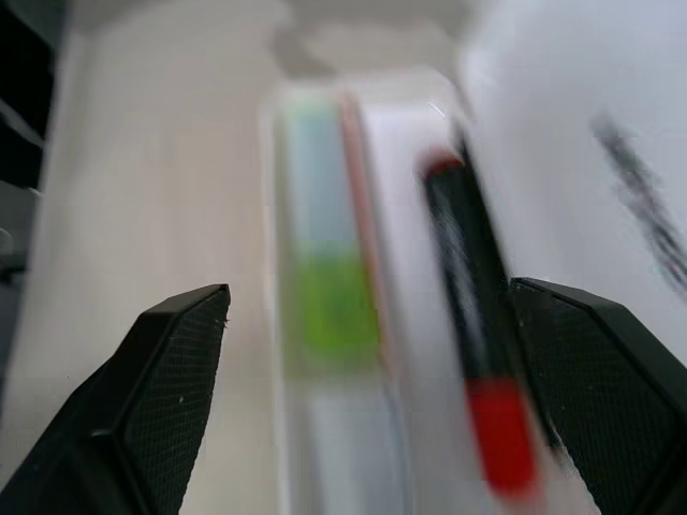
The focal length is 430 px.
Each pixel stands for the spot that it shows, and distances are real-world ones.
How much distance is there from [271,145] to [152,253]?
2.86 inches

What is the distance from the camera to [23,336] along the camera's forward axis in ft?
0.57

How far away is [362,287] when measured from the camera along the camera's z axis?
0.533 feet

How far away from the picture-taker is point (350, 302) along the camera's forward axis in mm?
160

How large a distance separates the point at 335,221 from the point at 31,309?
13.4 cm

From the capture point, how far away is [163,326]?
0.07 meters

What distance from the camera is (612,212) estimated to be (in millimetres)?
135

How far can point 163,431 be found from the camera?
65mm

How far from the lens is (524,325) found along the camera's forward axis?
3.80 inches

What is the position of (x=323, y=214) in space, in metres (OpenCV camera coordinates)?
(-0.006, -0.018, 0.179)

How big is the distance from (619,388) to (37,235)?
22.3 centimetres

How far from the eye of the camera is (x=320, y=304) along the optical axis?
16.1 centimetres

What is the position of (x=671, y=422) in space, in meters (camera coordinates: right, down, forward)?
(0.045, 0.022, 0.057)

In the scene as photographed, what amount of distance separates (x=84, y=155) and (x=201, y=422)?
18.4 cm

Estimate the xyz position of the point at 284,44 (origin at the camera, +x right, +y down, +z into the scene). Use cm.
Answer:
(-2.9, -11.7, 23.1)

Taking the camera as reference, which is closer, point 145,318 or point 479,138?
point 145,318

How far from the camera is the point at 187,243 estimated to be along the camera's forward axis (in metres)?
0.18

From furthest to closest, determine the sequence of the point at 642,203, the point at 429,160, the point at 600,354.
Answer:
the point at 429,160, the point at 642,203, the point at 600,354

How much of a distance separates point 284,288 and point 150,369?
0.11m

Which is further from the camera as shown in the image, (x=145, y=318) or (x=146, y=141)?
(x=146, y=141)

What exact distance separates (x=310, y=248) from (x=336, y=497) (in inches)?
3.54

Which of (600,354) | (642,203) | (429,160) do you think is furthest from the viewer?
(429,160)
